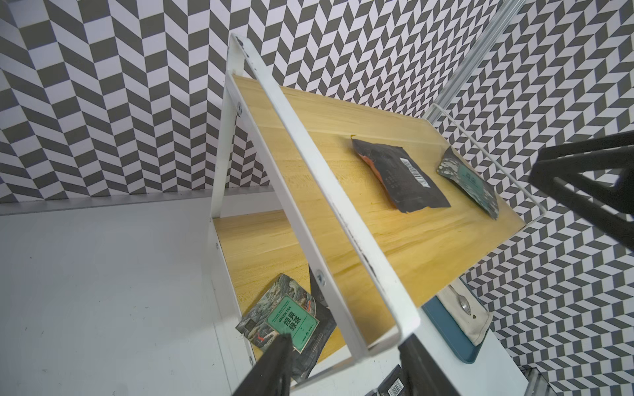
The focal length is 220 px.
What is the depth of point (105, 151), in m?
0.346
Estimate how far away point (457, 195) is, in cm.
23.2
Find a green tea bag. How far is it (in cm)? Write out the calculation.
Pixel: (285, 315)
Edges: (259, 299), (320, 352)
Size in pixels = √((320 - 259)² + (352 - 299)²) = 81 px
Physical size ≈ 8.4 cm
Distance = focal length × physical size / size in pixels = 220 × 8.4 / 81 = 22.8 cm
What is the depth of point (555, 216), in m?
0.548
